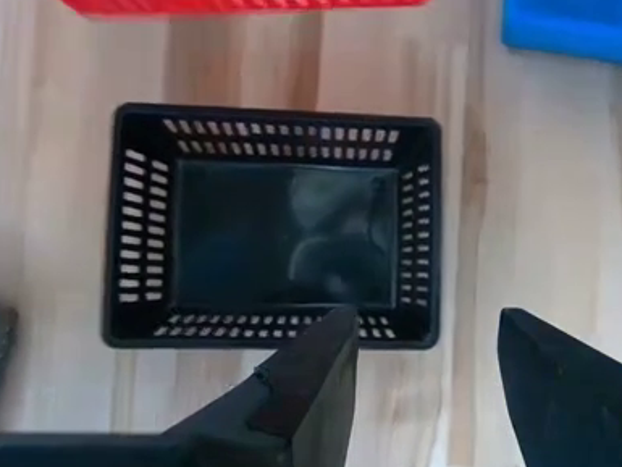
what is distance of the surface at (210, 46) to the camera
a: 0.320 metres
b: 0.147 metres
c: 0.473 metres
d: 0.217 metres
a
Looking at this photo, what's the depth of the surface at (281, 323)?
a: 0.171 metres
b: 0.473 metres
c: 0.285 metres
c
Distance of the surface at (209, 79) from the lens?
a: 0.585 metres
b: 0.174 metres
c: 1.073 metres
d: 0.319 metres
d
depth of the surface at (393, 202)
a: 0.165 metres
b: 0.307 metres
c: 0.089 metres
b
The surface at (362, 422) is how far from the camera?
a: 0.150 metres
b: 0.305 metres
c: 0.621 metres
b
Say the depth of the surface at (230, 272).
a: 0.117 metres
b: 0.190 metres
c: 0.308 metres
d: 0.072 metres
c
